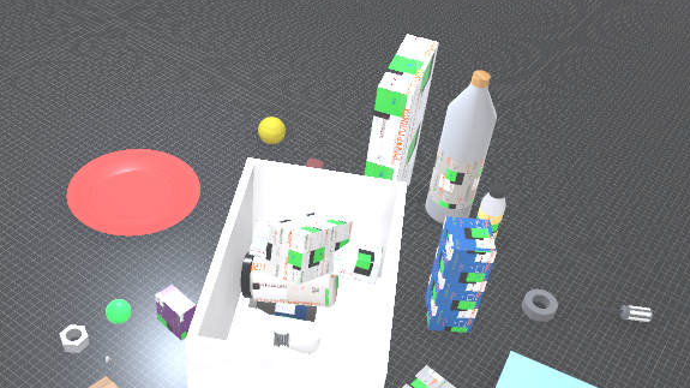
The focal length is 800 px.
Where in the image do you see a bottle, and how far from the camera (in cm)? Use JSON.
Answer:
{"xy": [462, 150], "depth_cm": 143.5}

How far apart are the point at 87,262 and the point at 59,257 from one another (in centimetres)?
4.9

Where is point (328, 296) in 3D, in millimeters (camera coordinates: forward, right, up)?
(1241, -26, -158)

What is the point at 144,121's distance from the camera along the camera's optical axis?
169.6 cm

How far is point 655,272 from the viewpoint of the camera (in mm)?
1511

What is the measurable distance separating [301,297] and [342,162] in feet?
1.552

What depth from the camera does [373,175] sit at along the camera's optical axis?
4.650ft

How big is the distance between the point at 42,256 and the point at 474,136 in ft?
2.564

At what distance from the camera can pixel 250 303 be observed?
4.324 feet

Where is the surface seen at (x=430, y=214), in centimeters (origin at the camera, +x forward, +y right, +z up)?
(156.4, 16.6, -4.0)

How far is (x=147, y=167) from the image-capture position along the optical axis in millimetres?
1579

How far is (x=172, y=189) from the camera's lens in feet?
5.063

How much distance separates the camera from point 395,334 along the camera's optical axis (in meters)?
1.337

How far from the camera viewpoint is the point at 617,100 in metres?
1.938

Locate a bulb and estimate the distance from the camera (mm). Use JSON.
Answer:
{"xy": [299, 340], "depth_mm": 1259}
